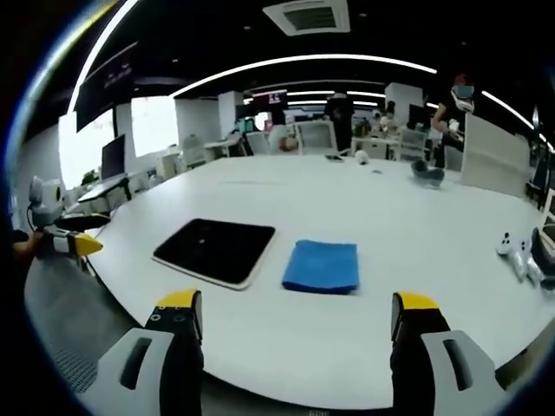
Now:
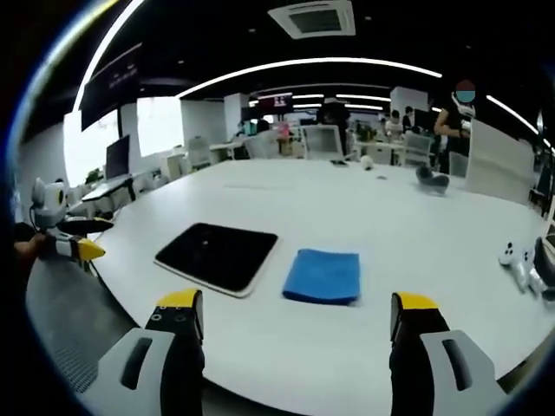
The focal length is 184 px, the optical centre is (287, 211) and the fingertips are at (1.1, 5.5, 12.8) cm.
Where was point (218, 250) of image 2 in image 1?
[217, 244]
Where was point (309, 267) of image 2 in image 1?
[308, 258]
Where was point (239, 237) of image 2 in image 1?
[237, 230]
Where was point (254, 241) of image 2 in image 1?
[252, 234]
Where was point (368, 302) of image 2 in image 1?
[368, 291]
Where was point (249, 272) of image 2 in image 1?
[247, 265]
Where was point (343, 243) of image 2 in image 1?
[340, 234]
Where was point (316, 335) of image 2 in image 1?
[316, 325]
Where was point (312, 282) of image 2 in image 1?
[311, 272]
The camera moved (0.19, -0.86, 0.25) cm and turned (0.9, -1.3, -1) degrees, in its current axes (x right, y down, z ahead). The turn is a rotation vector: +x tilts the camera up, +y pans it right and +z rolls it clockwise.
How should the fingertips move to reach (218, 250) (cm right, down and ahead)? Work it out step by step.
In image 1: (217, 244)
Lens distortion: small
Corrected for the turn = (217, 244) rotated by (-0.9, 1.3, 1) degrees = (221, 246)
Disparity in y = 246 - 250 = -4 px, too small to triangulate
Depth by eye ≈ 32.2 cm
Right of the camera ≈ -12.9 cm
Down from the camera ≈ 7.2 cm
Offset = (right, down, depth) - fingertips = (-12.9, 7.2, 32.2) - (1.1, 5.5, 12.8) = (-14.0, 1.7, 19.4) cm
Would closing now pinch that exact spot? no
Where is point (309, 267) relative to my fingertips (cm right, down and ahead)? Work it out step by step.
In image 1: (308, 258)
Lens distortion: small
Corrected for the turn = (308, 258) rotated by (-0.9, 1.3, 1) degrees = (311, 262)
Disparity in y = 262 - 267 = -5 px, too small to triangulate
Depth by eye ≈ 26.1 cm
Right of the camera ≈ 3.2 cm
Down from the camera ≈ 8.3 cm
Offset = (right, down, depth) - fingertips = (3.2, 8.3, 26.1) - (1.1, 5.5, 12.8) = (2.1, 2.8, 13.3) cm
Would closing now pinch that exact spot? no
